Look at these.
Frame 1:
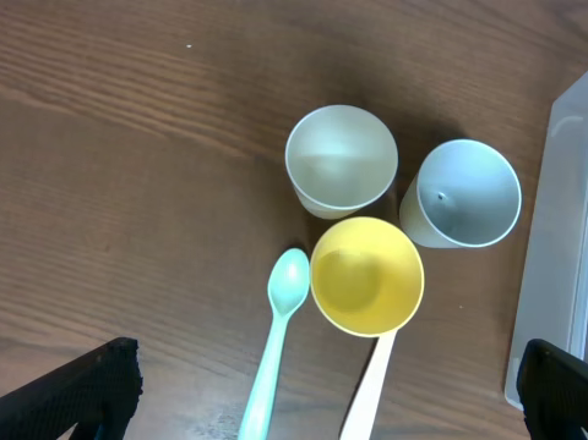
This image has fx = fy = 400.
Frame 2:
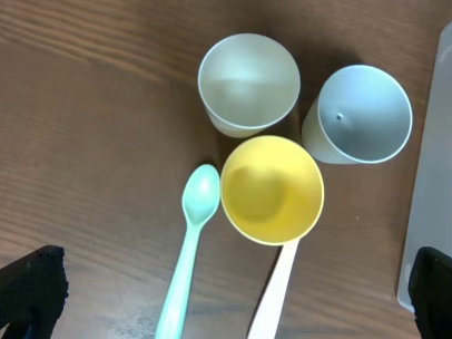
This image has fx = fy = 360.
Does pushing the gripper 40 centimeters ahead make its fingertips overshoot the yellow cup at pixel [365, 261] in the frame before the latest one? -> yes
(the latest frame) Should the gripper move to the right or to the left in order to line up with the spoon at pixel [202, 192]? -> left
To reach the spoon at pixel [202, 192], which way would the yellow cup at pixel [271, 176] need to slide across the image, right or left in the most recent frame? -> left
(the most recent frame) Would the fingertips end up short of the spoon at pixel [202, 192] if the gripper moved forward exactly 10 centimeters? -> yes
